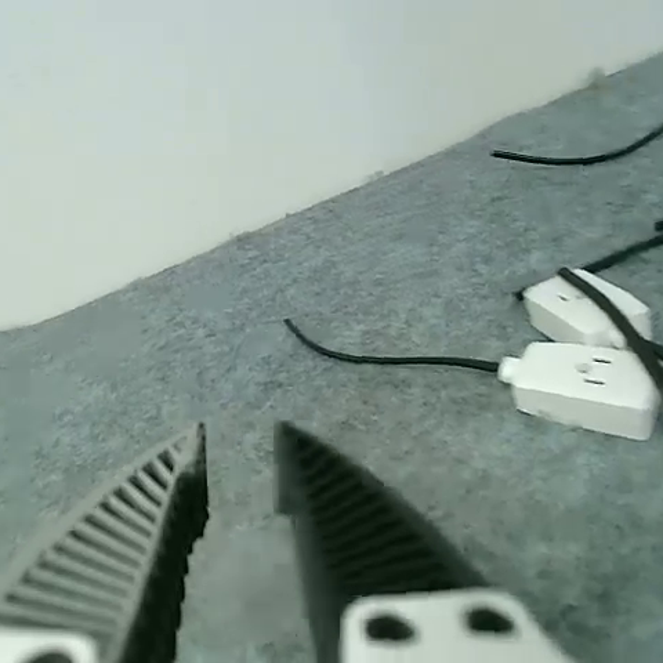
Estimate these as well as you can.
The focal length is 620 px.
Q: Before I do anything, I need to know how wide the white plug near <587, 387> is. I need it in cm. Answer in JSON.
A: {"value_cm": 3.2}
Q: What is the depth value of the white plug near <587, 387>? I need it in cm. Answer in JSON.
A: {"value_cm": 23.6}
